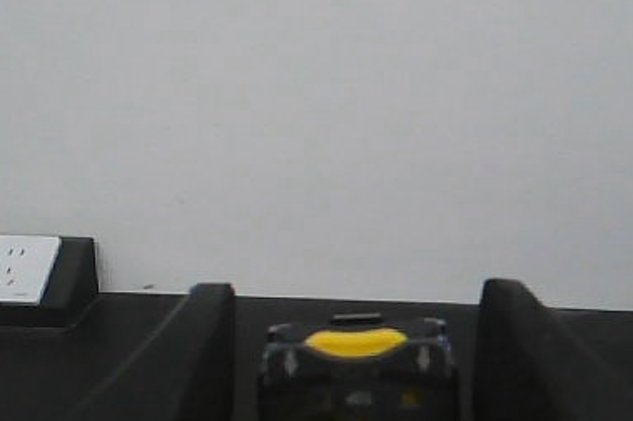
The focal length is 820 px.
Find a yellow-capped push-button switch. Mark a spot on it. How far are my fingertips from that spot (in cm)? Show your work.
Where the fingertips would meet: at (358, 343), depth ≈ 12.0 cm
Yellow-capped push-button switch: at (378, 339), depth ≈ 10.8 cm
Forward = object depth - fingertip depth = 10.8 - 12.0 = -1.2 cm
Right of the fingertips ≈ 0.3 cm
Down from the fingertips ≈ -0.4 cm
Straight-line distance = √(forward² + right² + down²) = √((-1.2)² + 0.3² + (-0.4)²) = 1.3 cm
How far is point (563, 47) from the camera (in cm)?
86.1
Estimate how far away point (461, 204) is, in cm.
92.4
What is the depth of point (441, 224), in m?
0.931
